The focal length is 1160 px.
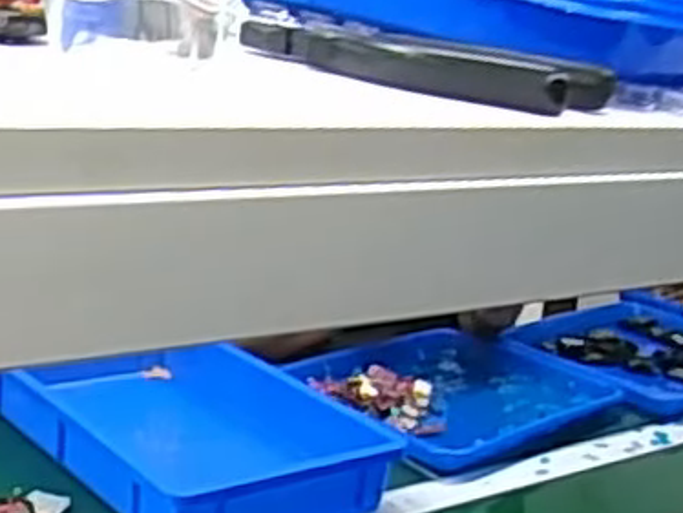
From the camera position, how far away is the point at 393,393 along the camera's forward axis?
120.1 cm

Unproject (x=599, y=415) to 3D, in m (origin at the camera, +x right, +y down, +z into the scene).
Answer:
(0.267, 0.166, 1.282)

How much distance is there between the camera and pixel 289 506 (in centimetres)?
92.2

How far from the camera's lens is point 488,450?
44.33 inches

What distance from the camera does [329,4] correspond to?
577 millimetres

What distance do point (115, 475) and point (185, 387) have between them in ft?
0.93

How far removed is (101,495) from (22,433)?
139 mm

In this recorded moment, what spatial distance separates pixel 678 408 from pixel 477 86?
990 millimetres

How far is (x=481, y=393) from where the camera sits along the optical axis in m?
1.37

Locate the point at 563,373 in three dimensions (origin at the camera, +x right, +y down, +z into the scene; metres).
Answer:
(0.252, 0.133, 1.398)

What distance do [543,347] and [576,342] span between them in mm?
45

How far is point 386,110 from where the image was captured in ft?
1.35

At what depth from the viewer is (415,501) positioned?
1044 millimetres

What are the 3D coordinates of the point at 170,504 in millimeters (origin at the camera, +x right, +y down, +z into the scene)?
(-126, 183, 859)

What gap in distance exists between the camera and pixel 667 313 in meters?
1.67

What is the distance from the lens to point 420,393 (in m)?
1.24

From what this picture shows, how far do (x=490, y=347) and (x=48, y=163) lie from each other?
123.4 centimetres
